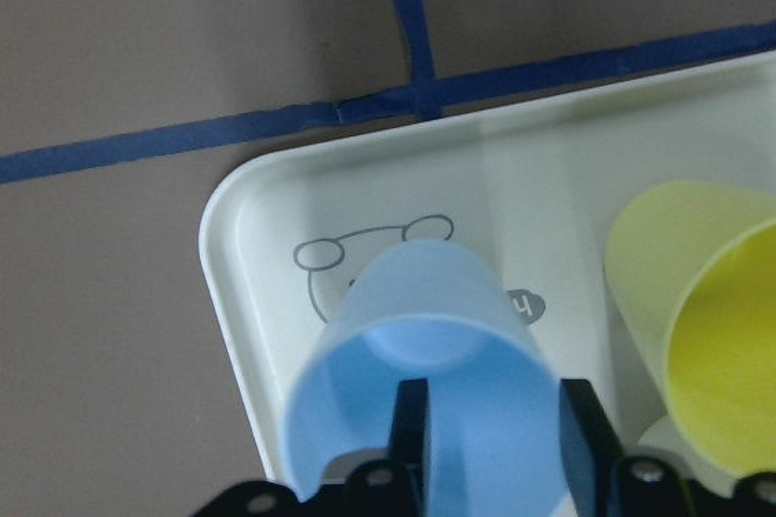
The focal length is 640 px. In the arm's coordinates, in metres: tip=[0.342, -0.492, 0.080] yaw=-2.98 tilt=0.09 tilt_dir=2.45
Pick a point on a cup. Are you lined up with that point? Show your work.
Cup: pixel (427, 331)
Where the gripper would land: (466, 302)
Gap right in the picture ≈ -0.016 m
Gap up in the picture ≈ -0.009 m
Picture right, in the arm's axes = (cos(yaw), sin(yaw)) = (cos(-2.98), sin(-2.98)) = (-0.987, -0.161)
Picture up, in the arm's axes = (-sin(yaw), cos(yaw)) = (0.161, -0.987)
Move = gap right · picture right + gap up · picture up = -0.016 · (-0.987, -0.161) + (-0.009) · (0.161, -0.987) = (0.014, 0.011) m
New position = tip + move = (0.342, -0.492) + (0.014, 0.011) = (0.356, -0.481) m
Length of the move = √(0.014² + 0.011²) = 0.018 m
Lined up (within 0.02 m)? 0.018 < 0.02, so yes
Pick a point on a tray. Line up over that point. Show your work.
Tray: pixel (235, 269)
Where the gripper would land: (466, 302)
Gap right in the picture ≈ -0.084 m
Gap up in the picture ≈ 0.017 m
Picture right, in the arm's axes = (cos(yaw), sin(yaw)) = (cos(-2.98), sin(-2.98)) = (-0.987, -0.161)
Picture up, in the arm's axes = (-sin(yaw), cos(yaw)) = (0.161, -0.987)
Move = gap right · picture right + gap up · picture up = -0.084 · (-0.987, -0.161) + 0.017 · (0.161, -0.987) = (0.086, -0.003) m
New position = tip + move = (0.342, -0.492) + (0.086, -0.003) = (0.428, -0.495) m
Length of the move = √(0.086² + (-0.003)²) = 0.086 m
Lined up already (within 0.02 m)? 0.086 ≥ 0.02, so no
